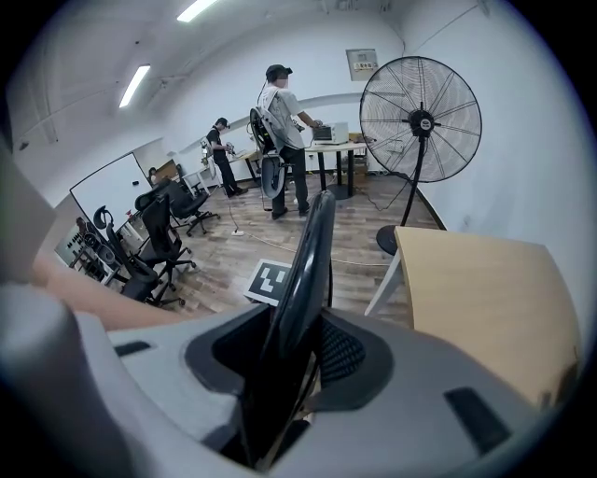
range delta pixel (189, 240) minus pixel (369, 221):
0.58 meters
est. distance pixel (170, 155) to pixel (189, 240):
3.77 meters
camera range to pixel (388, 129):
0.64 meters
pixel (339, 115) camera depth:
1.95 meters
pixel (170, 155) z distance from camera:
3.35 meters
